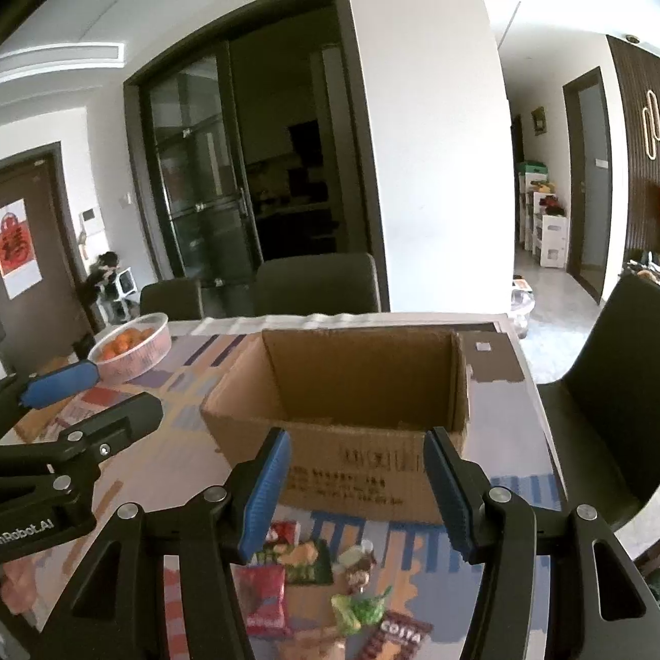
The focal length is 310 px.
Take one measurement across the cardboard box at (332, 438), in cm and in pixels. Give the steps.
Physical size ≈ 19.7 cm
Edge pixels: (327, 511), (340, 329)
Size in pixels = √((340 - 327)² + (511 - 329)²) = 182 px
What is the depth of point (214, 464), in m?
0.384
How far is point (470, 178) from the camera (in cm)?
110.7
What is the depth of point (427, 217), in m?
1.244
